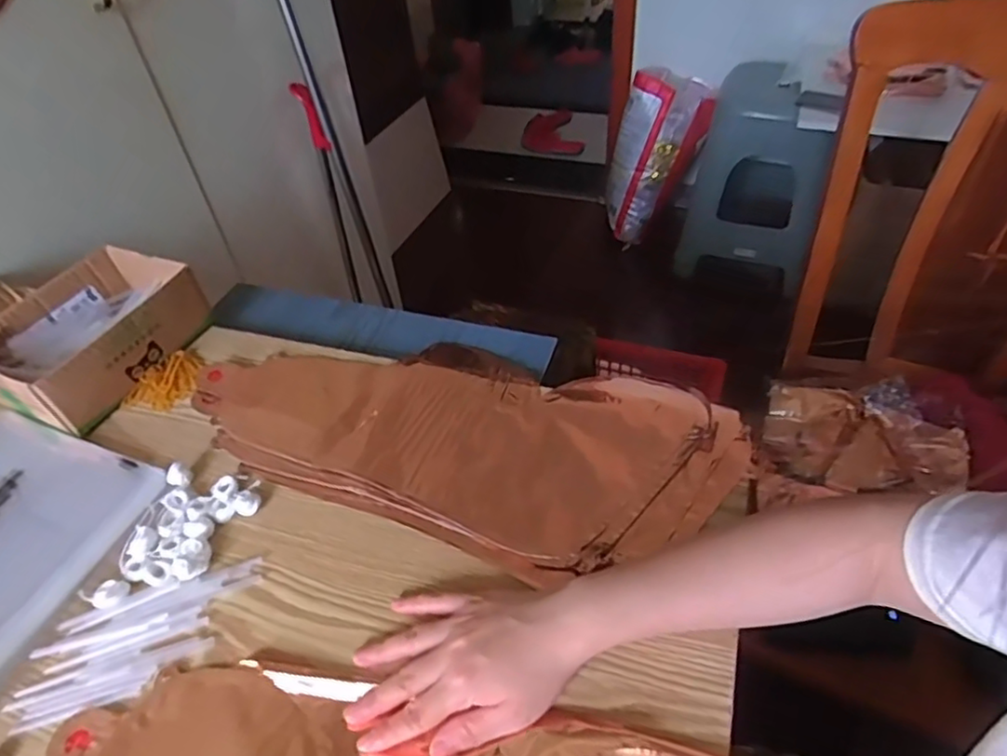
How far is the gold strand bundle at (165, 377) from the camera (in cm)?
60.6
